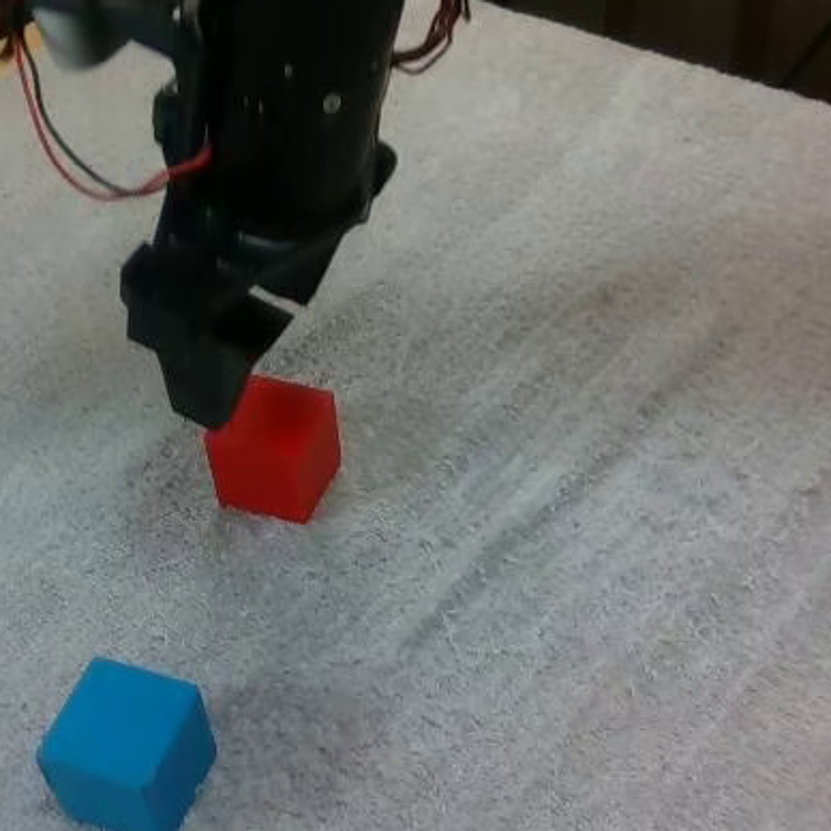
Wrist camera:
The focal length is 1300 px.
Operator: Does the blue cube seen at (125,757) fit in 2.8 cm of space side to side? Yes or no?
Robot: No.
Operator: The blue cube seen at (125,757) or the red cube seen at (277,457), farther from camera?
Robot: The red cube is the farther one.
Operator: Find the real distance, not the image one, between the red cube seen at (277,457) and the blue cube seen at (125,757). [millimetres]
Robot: My estimate is 136 mm.
